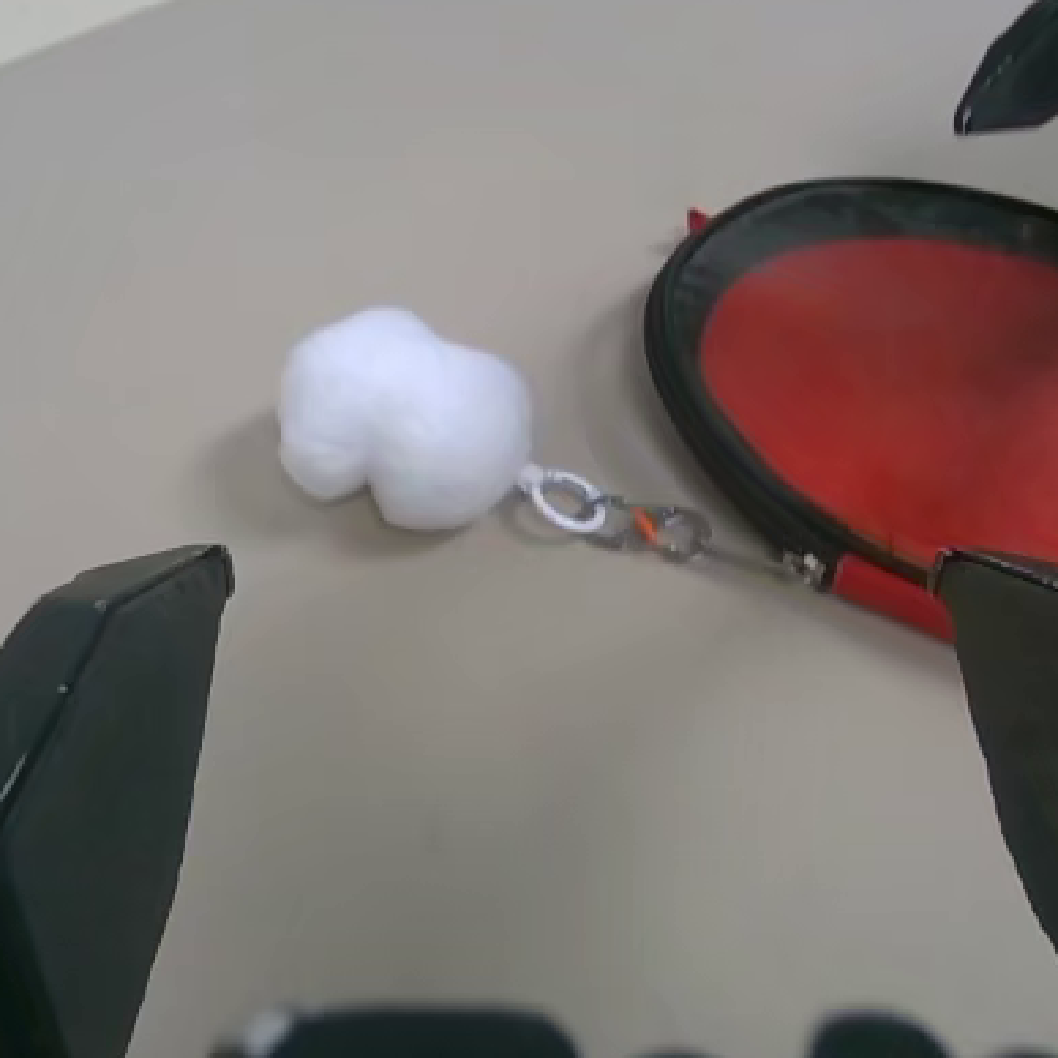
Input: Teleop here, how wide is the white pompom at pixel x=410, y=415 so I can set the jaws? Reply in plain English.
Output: Width-wise, the white pompom at pixel x=410, y=415 comes in at 1.7 inches.
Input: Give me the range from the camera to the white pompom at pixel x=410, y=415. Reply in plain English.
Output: Looking through the camera, the white pompom at pixel x=410, y=415 is about 10.2 inches away.
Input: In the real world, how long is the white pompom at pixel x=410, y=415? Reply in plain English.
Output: At full length, the white pompom at pixel x=410, y=415 measures close to 2.5 inches.
